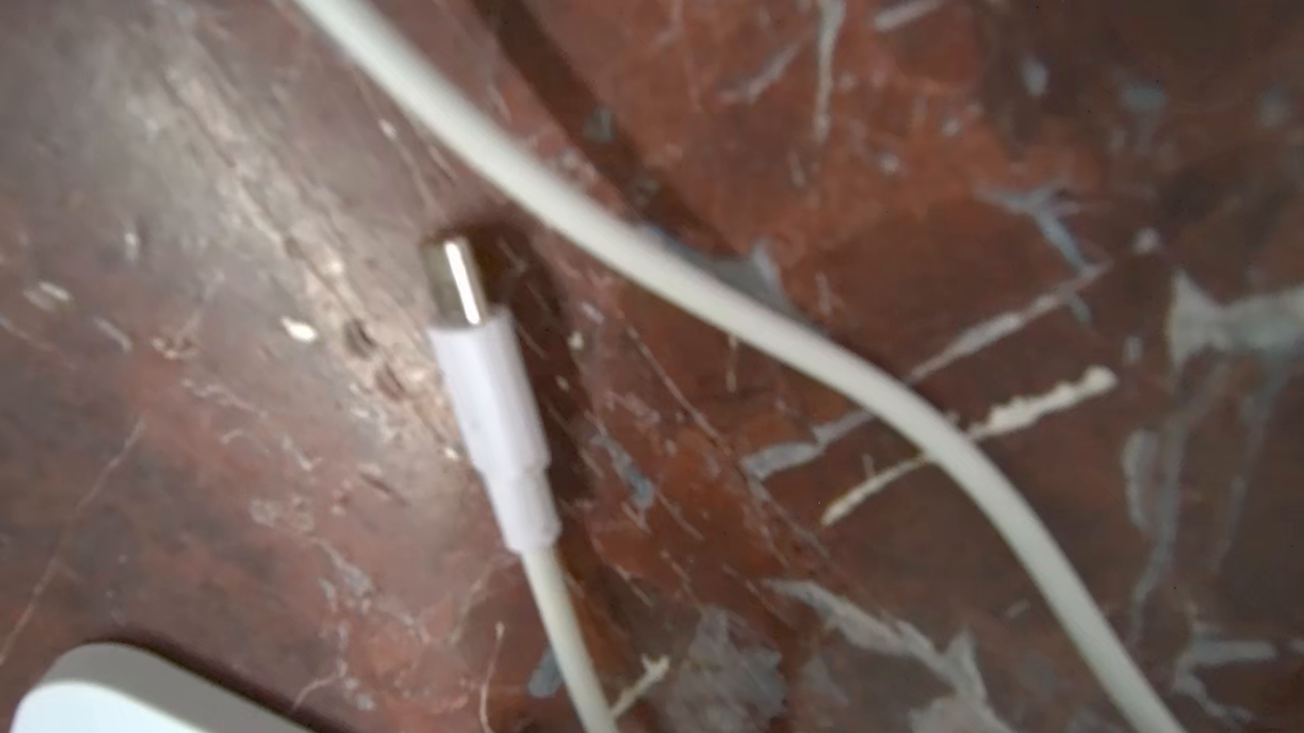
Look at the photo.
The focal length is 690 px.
Prompt: please estimate depth for the connector located at (476,346)
In cm, please. Just the number.
Response: 6.6

Prompt: wondering how long the connector located at (476,346) is
In cm, please. Just the number.
Response: 3.2

